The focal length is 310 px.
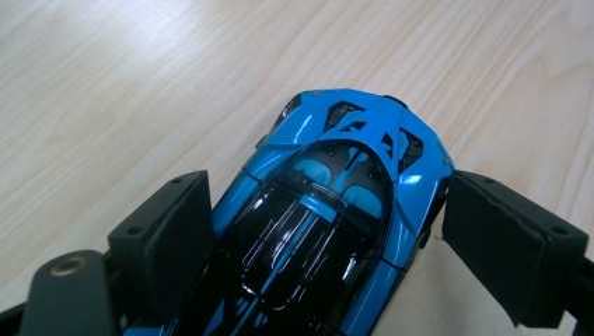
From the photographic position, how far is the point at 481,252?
7.9cm

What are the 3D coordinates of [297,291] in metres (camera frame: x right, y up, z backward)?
(0.000, -0.034, -0.083)

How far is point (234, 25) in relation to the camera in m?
0.168

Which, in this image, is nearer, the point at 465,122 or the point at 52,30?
the point at 465,122

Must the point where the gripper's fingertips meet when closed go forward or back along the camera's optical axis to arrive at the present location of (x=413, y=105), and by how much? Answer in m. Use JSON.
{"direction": "forward", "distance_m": 0.031}

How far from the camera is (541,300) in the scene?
0.065 meters

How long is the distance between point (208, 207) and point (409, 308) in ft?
0.266

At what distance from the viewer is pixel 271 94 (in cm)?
14.9

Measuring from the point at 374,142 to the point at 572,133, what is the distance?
112 mm

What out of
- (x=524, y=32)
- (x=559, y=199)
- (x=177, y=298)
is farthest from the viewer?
(x=524, y=32)

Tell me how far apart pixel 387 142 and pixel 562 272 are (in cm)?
5.0

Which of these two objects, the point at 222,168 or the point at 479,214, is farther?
the point at 222,168

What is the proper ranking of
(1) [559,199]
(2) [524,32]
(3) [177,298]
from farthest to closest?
(2) [524,32] → (1) [559,199] → (3) [177,298]

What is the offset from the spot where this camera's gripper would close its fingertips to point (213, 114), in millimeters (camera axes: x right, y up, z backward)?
(-50, 34, -32)

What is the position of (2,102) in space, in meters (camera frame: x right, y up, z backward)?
(-0.148, 0.033, -0.152)

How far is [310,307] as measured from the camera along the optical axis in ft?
0.271

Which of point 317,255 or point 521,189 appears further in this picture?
point 521,189

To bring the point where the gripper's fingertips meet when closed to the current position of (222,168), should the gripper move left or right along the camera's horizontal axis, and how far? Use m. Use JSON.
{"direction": "left", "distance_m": 0.043}

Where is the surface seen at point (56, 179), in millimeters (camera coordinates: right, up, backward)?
(-108, -5, -135)

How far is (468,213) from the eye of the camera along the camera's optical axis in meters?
0.082

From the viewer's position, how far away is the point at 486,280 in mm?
77

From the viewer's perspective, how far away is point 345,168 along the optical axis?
0.089 m

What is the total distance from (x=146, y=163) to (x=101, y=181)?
0.020 meters

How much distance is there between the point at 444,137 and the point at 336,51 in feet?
0.229

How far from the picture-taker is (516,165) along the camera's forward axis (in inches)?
5.16

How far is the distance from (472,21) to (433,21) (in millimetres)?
21

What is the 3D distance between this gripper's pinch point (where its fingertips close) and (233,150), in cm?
4.8
